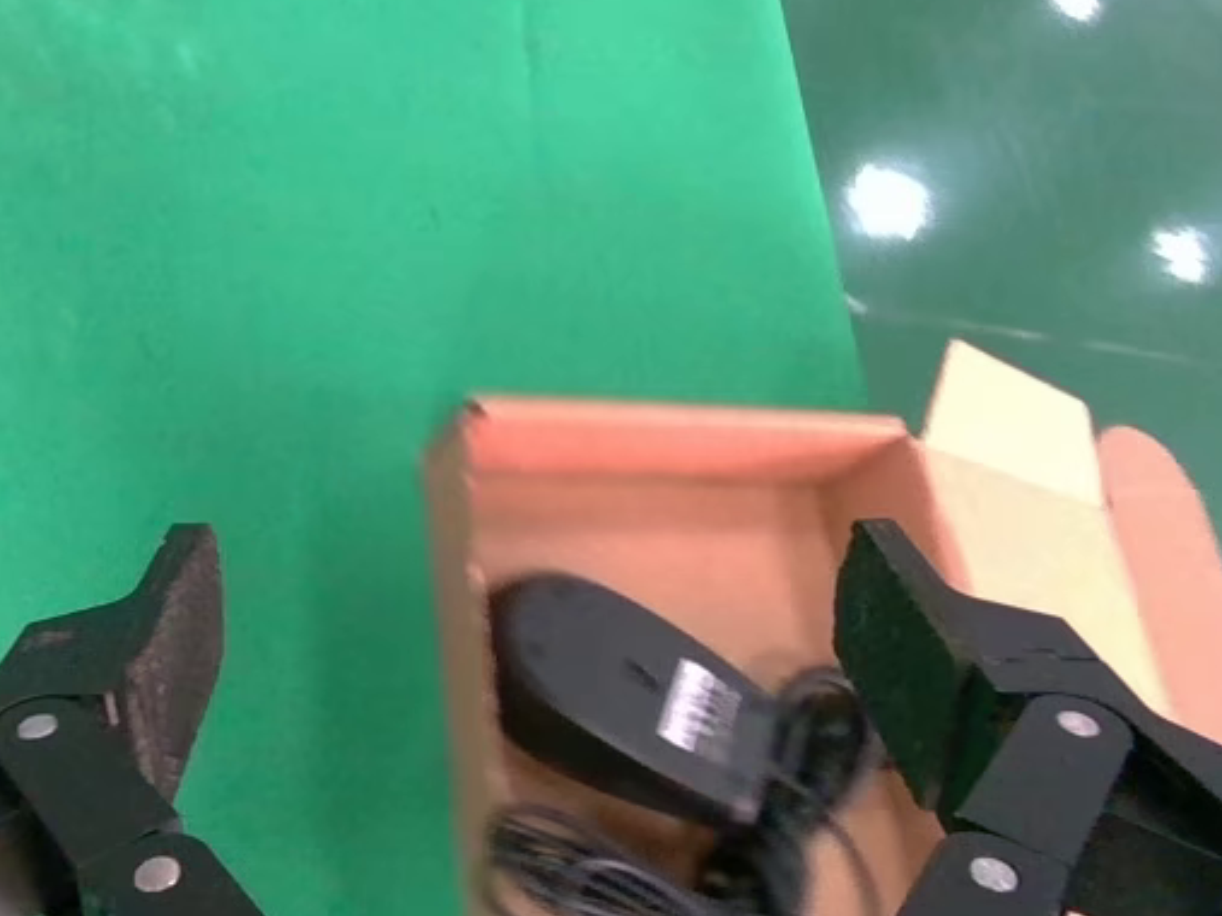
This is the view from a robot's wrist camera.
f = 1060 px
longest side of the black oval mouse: 9.9 cm
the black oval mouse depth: 32.3 cm
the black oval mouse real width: 5.7 cm
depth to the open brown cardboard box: 32.3 cm
